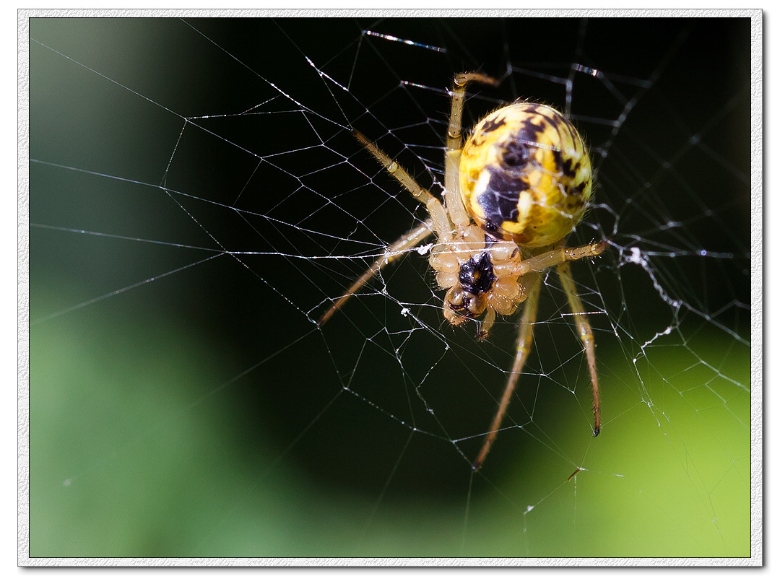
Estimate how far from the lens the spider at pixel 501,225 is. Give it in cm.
About 1.5 cm
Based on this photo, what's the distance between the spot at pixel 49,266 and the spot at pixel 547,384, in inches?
About 0.6 in
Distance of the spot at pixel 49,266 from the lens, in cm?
About 1.5 cm
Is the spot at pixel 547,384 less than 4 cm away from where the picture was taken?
Yes
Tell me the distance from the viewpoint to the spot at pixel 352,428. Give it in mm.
About 18 mm
